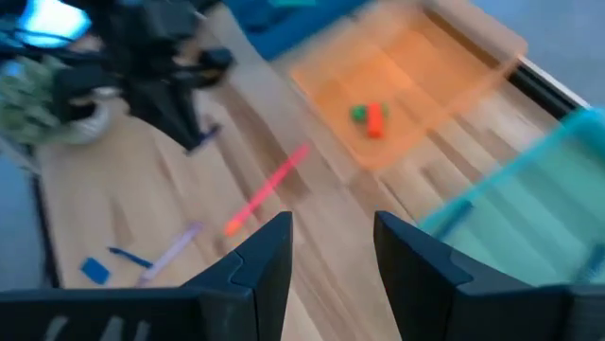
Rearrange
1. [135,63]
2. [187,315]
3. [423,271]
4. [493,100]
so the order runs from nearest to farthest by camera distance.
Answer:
[187,315], [423,271], [135,63], [493,100]

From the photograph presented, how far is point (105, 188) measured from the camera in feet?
1.705

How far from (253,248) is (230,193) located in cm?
40.5

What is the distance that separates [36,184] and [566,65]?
5.982 feet

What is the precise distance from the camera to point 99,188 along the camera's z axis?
0.523 m

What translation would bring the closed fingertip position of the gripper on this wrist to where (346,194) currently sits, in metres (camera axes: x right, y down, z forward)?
(0.042, 0.014, 0.318)

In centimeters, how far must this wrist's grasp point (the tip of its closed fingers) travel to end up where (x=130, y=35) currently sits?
27.4

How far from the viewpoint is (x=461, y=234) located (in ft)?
1.235

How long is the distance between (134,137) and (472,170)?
1.811 feet

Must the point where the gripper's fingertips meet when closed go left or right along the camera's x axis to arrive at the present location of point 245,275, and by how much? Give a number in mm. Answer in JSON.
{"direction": "left", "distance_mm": 24}

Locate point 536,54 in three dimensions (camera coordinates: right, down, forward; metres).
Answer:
(1.006, -0.514, 1.336)

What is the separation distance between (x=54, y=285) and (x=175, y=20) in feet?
1.507

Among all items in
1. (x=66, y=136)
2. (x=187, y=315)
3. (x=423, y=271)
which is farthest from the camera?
(x=66, y=136)

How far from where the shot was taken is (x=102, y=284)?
17.93 inches

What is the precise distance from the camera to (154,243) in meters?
0.461

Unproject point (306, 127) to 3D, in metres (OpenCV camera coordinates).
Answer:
(-0.003, -0.068, 0.477)

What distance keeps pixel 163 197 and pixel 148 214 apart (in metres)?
0.034

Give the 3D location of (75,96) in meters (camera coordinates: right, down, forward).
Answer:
(-0.199, -0.063, 0.257)

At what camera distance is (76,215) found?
20.20 inches

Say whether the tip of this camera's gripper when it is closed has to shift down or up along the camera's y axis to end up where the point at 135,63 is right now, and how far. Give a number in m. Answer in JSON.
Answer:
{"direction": "up", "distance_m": 0.118}

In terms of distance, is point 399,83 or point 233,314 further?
point 399,83

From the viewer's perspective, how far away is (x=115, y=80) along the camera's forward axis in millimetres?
279

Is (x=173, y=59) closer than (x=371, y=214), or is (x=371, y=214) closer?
(x=173, y=59)

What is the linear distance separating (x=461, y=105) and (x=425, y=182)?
114mm

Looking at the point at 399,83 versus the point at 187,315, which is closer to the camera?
the point at 187,315

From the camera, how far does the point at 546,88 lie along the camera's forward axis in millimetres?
401

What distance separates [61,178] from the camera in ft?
1.802
